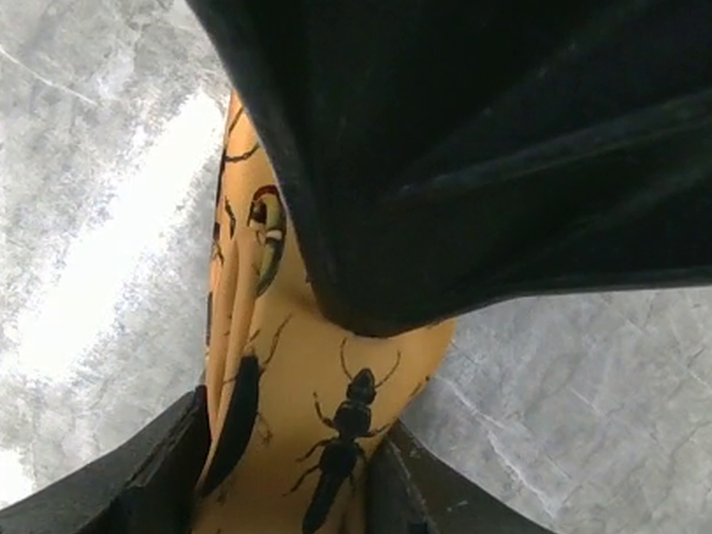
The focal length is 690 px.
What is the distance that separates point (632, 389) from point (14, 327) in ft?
0.44

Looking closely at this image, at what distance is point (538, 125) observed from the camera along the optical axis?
6.3 centimetres

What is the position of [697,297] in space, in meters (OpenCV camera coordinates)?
(0.072, 0.007, 0.149)

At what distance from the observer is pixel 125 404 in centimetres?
14.8

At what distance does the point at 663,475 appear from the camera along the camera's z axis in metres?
0.16

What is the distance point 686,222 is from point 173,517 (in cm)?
8.3

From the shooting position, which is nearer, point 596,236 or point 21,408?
point 596,236

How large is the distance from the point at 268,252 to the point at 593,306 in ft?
0.25

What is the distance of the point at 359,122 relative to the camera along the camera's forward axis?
65 millimetres

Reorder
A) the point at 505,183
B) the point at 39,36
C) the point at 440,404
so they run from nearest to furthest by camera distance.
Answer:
the point at 505,183
the point at 39,36
the point at 440,404

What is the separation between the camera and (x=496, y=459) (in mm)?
155

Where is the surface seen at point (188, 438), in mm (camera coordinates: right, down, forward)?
(-30, 30, 118)

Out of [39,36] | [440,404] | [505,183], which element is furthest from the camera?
[440,404]

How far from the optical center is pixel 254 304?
107mm

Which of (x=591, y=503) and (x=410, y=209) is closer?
(x=410, y=209)

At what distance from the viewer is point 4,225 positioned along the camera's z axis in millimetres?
138

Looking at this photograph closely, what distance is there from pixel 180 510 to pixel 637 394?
0.10 m

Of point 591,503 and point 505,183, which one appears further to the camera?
point 591,503

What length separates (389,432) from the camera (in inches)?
4.60

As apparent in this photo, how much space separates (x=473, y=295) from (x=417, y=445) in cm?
3.5

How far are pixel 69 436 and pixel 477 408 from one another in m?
0.09

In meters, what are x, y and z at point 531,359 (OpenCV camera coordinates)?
(0.038, 0.020, 0.150)

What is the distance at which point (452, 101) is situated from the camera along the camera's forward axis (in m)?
0.07
